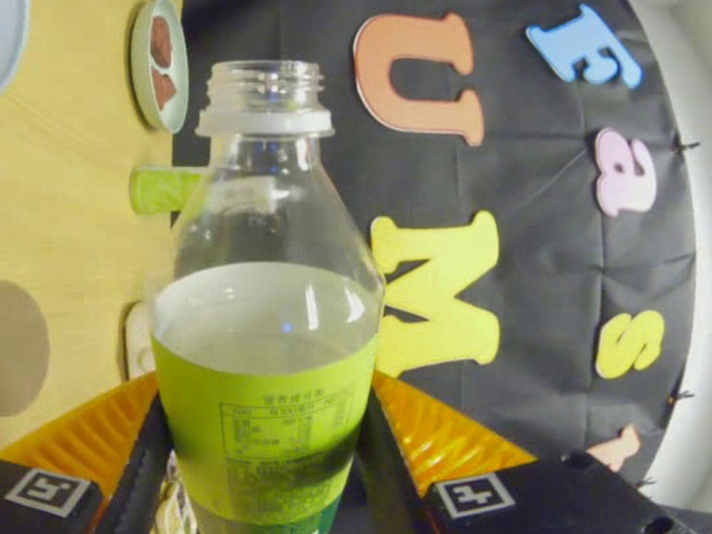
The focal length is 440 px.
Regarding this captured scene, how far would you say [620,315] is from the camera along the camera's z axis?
93.1 centimetres

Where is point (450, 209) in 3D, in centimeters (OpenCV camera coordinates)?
(18.2, -11.9, 81.0)

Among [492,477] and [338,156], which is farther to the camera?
[338,156]

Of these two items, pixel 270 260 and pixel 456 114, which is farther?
pixel 456 114

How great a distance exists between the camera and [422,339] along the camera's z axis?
80.9 cm

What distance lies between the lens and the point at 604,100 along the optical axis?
0.90 metres

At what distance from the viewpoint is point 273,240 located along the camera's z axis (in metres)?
0.10

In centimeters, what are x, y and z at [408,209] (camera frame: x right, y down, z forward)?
(9.8, -11.7, 78.9)

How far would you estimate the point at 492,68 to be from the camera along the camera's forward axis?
81.3cm

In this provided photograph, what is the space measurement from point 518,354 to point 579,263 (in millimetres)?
262

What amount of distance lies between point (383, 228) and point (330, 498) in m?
0.67

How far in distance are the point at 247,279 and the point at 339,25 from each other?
2.688ft

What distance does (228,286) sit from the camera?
3.96 inches

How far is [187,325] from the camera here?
10.1 centimetres

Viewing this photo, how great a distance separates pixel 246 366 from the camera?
10.0cm

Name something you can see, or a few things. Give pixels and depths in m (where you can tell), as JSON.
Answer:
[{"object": "bottle", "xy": [266, 300], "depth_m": 0.101}, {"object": "coaster", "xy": [2, 346]}, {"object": "small dish", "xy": [157, 63]}]

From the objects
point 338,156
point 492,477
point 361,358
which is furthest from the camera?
point 338,156

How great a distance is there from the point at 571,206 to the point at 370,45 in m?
0.58
